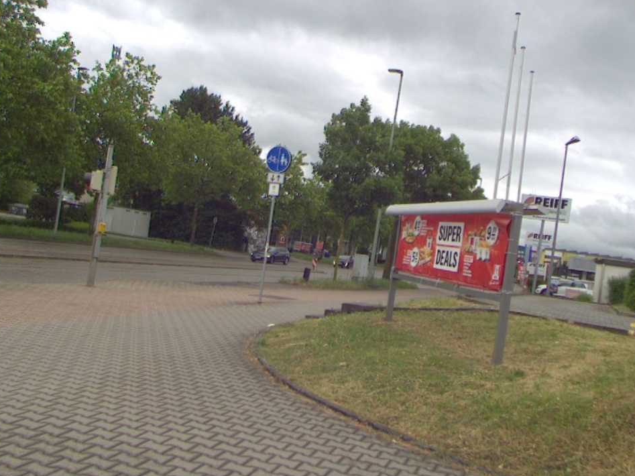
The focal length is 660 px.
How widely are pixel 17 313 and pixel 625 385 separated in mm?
7576

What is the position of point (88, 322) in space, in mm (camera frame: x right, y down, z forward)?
(-3145, 1123, 9004)

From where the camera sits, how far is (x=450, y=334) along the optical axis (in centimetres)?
853

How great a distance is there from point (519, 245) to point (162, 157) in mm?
41234

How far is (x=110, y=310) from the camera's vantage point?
10644 millimetres

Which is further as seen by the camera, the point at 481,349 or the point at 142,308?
the point at 142,308

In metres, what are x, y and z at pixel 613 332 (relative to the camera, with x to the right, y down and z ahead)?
(4.38, 1.34, 9.87)

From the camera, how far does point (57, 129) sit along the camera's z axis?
34186mm

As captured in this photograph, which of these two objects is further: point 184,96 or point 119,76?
point 184,96

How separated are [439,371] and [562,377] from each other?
46.2 inches

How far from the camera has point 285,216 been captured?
73123mm

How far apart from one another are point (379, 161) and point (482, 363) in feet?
67.3

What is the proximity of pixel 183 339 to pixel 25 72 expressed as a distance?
89.5 feet

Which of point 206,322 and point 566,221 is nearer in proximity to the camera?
point 206,322

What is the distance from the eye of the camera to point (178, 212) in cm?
7370

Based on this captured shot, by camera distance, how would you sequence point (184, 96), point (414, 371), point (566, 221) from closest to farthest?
point (414, 371), point (566, 221), point (184, 96)

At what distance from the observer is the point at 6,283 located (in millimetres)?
12769

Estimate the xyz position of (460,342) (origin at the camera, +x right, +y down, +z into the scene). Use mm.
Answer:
(1745, 1224, 8081)

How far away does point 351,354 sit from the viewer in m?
7.45

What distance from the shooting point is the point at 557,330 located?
9076 millimetres

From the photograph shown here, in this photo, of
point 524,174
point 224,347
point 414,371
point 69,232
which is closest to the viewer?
point 414,371

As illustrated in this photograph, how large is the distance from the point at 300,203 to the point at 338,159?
44.3 meters

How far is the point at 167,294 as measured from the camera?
14.9m
